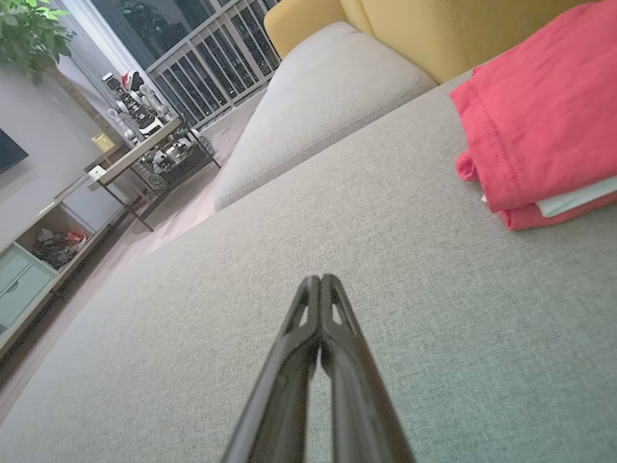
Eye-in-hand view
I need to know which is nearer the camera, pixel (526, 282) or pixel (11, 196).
Pixel (526, 282).
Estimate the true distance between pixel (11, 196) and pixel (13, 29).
About 1.60 metres.
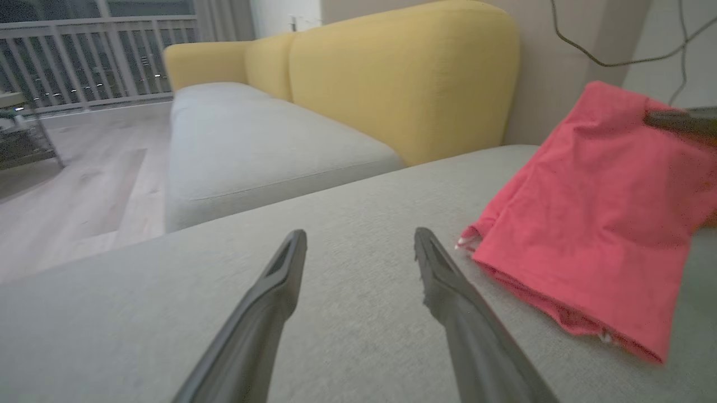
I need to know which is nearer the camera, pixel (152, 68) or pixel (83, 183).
Pixel (83, 183).
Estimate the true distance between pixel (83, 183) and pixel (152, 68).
About 2.03 metres.
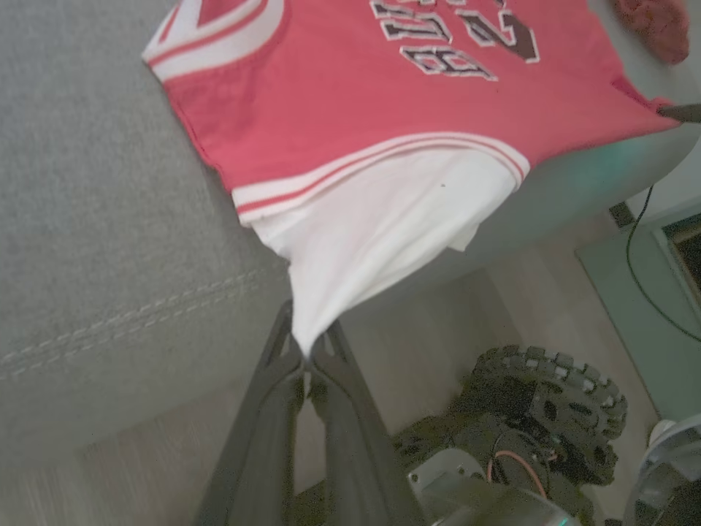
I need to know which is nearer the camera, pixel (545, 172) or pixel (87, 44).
Pixel (87, 44).
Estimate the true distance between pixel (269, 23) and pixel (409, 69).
About 0.09 metres.
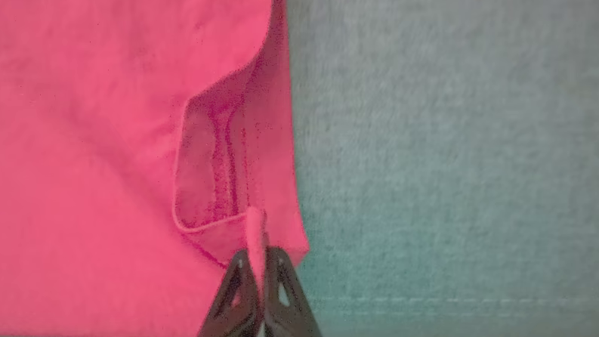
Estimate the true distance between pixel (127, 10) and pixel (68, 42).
About 0.03 metres.
